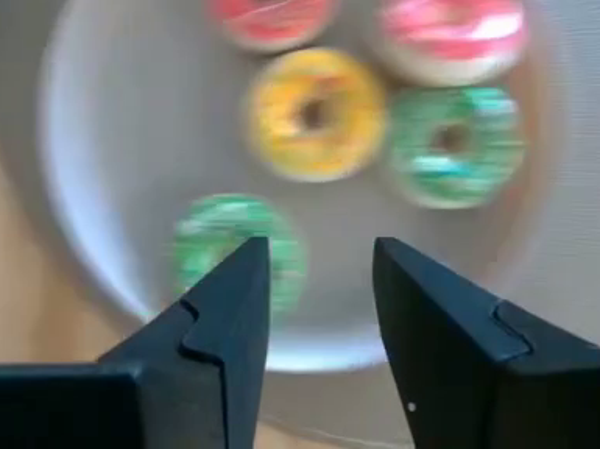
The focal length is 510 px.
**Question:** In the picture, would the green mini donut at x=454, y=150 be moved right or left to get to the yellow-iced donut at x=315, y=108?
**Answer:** Left

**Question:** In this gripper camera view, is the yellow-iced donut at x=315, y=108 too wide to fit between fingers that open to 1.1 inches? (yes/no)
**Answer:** Yes

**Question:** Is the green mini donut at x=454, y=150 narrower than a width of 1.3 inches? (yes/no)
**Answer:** No

